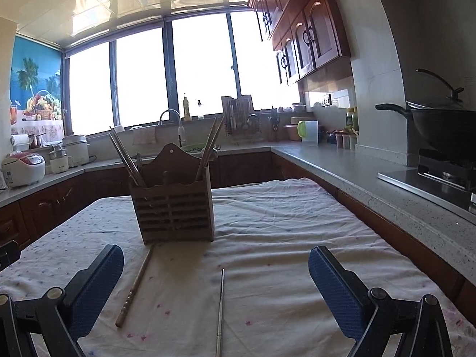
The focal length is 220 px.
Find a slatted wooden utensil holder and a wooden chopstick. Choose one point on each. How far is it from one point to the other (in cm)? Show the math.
Slatted wooden utensil holder: pixel (174, 210), depth ~ 39.5 cm
Wooden chopstick: pixel (122, 315), depth ~ 21.7 cm
Gap across the image ~ 11.7 cm
Depth gap = 39.5 - 21.7 = 17.8 cm
Straight-line distance = sqrt(gap across the image**2 + depth gap**2) = sqrt(11.7**2 + 17.8**2) = 21.3 cm
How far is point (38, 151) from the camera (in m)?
1.517
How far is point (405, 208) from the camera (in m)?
0.281
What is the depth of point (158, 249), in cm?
38.8
